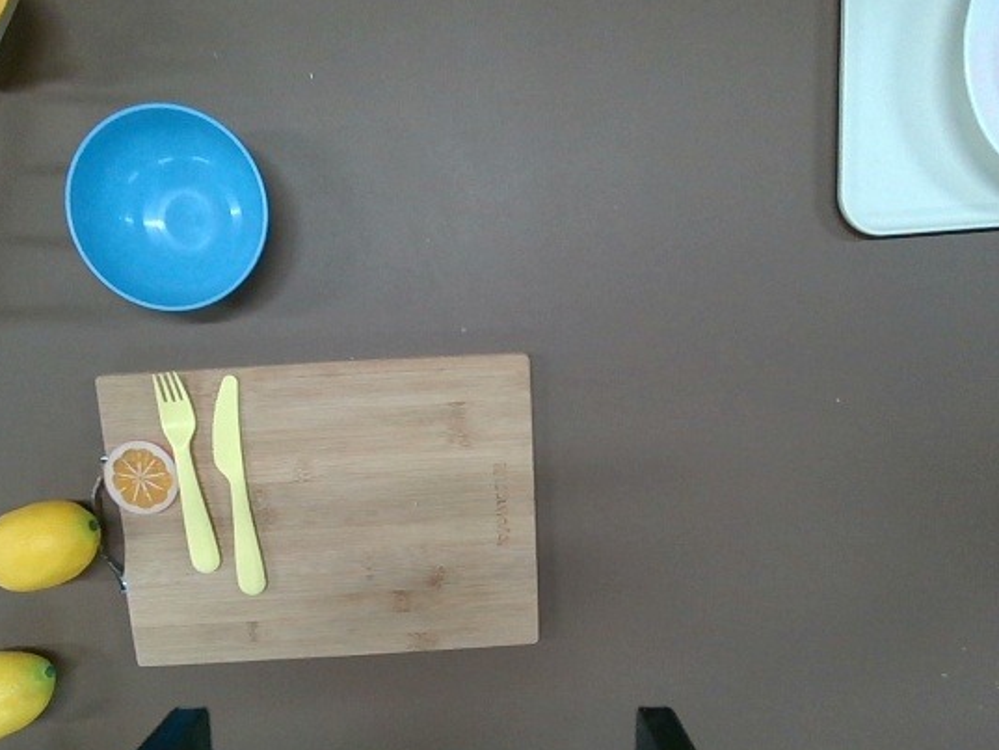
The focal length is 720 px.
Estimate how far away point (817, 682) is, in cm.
62.4
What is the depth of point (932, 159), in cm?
54.8
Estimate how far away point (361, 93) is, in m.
0.53
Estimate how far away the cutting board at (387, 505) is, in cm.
56.8
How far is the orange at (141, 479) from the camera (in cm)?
56.2
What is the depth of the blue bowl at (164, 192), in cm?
49.8
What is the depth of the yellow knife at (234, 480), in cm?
57.5
